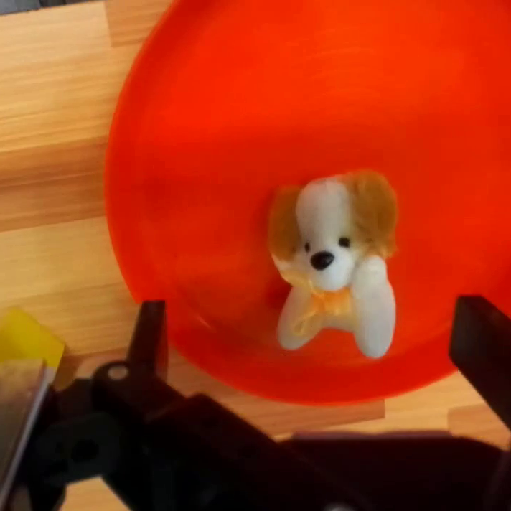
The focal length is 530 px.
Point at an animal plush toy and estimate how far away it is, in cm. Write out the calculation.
Pixel: (334, 275)
Opposite edges: (330, 328), (333, 176)
Span in pixels = √((333 - 330)² + (328 - 176)²) = 152 px
Physical span ≈ 6.0 cm
Depth = focal length × physical span / span in pixels = 530 × 6.0 / 152 = 20.9 cm
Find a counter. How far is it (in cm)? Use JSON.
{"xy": [29, 266], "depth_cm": 22.3}
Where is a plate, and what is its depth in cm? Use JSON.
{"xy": [208, 144], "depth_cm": 20.4}
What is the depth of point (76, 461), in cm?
11.4
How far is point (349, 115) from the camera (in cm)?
20.3
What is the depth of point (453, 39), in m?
0.195
